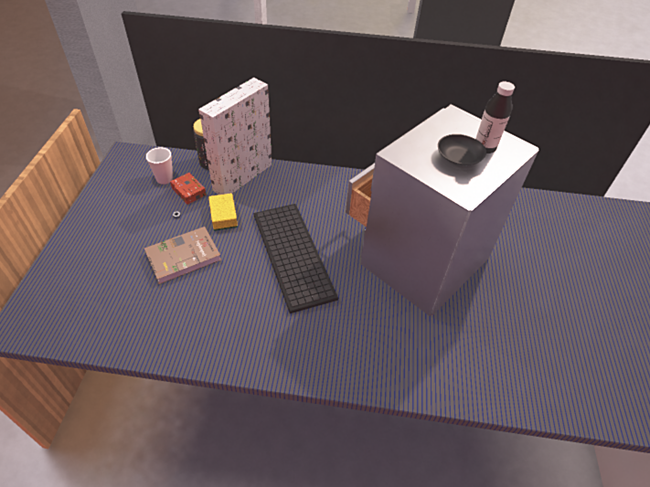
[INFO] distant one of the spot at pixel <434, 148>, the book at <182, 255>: book at <182, 255>
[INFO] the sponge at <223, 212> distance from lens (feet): 4.6
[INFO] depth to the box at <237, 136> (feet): 4.5
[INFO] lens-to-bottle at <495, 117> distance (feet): 3.3
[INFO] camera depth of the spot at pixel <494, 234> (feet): 4.1
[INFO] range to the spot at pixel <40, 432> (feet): 5.3
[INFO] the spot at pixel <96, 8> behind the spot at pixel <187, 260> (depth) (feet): 2.5
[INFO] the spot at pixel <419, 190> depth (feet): 3.4
